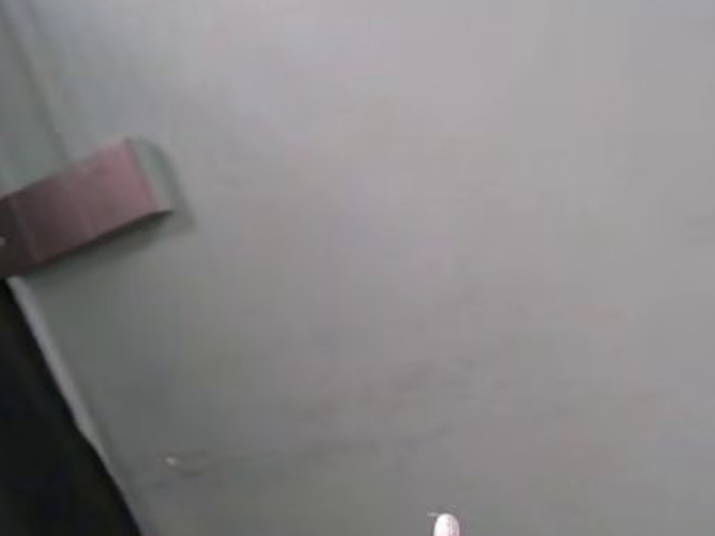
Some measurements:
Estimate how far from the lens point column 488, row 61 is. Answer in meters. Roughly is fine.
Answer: 0.68 meters.
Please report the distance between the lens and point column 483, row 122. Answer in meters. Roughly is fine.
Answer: 0.70 meters.
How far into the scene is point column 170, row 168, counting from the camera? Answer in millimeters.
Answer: 822 millimeters.
